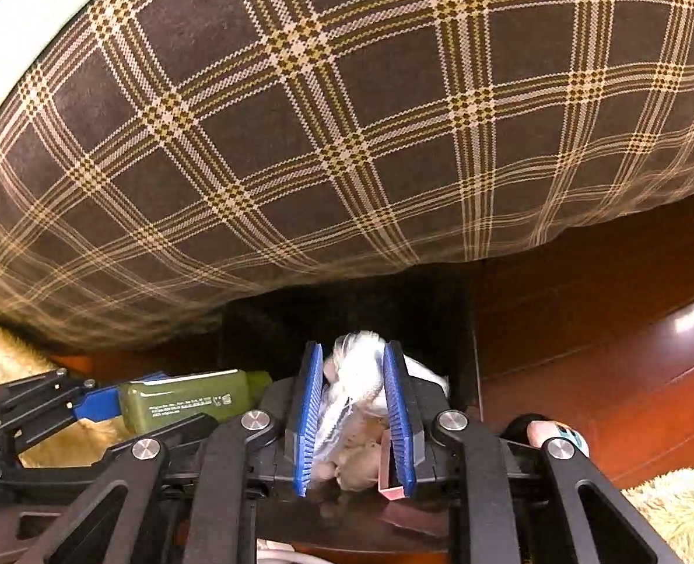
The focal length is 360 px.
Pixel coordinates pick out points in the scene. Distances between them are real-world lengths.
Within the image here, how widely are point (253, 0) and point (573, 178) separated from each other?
11.3cm

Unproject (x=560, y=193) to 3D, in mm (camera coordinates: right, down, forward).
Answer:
(79, -32, 113)

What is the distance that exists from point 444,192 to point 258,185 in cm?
5.6

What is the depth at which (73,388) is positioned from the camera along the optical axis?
0.472ft

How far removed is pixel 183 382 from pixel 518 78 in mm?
172

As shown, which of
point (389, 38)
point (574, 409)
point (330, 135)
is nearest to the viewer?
point (389, 38)

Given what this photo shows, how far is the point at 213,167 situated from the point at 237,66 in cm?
3.0

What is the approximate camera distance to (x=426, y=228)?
0.122m

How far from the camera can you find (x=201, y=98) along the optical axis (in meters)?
0.069

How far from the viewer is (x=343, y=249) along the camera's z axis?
128mm

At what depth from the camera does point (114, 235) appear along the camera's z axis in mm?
105

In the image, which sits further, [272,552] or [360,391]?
[272,552]

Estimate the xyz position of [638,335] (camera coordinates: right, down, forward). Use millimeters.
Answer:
(326, 64, 302)

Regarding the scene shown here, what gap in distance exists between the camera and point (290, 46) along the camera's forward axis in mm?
62

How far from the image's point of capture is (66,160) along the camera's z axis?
0.245 feet

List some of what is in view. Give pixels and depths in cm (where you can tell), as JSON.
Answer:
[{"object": "white crumpled rag", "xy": [357, 367], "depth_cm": 11.7}, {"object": "dark bin", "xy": [348, 524]}]

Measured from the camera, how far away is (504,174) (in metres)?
0.100

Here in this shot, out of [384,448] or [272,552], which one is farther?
[272,552]
